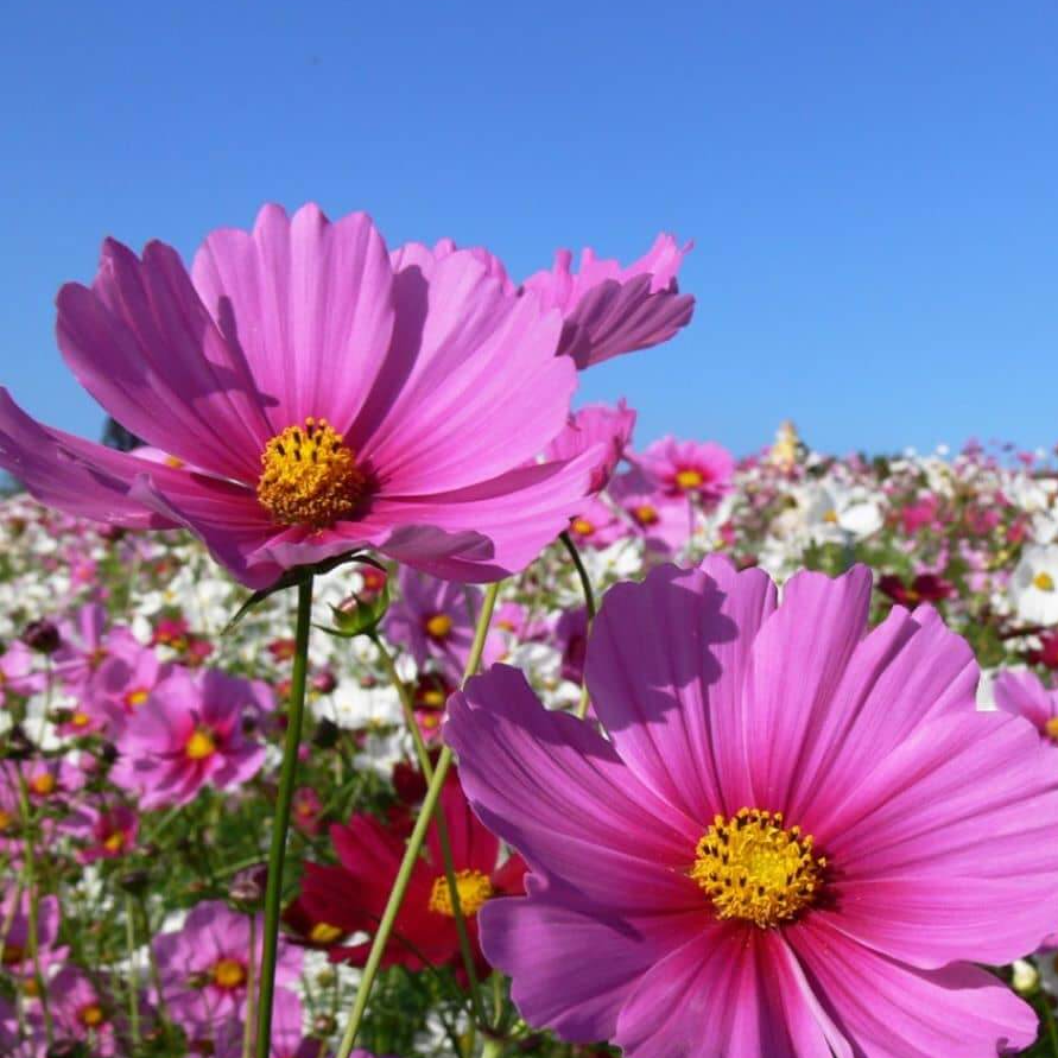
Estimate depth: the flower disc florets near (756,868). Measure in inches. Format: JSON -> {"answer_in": 9.1}
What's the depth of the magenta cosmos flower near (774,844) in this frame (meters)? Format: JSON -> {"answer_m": 0.232}
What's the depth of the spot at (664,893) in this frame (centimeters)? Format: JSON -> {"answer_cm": 22.8}
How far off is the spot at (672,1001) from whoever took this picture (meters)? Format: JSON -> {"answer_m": 0.210}
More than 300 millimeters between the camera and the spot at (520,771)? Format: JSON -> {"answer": false}
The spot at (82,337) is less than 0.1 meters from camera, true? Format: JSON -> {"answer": false}
